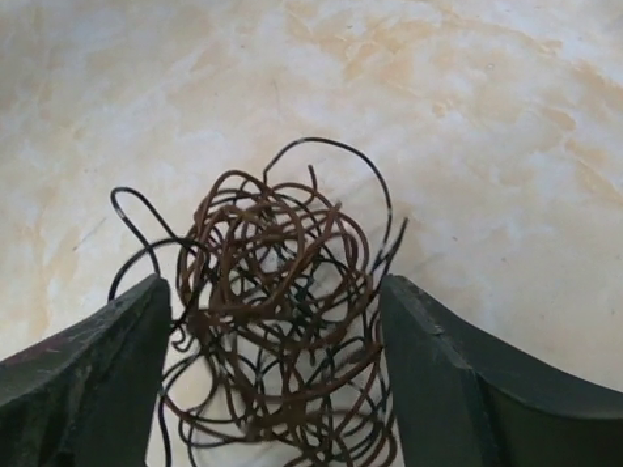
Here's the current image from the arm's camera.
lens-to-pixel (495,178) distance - 21.3 cm.
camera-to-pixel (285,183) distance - 23.0 cm.
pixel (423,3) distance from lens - 25.5 cm.
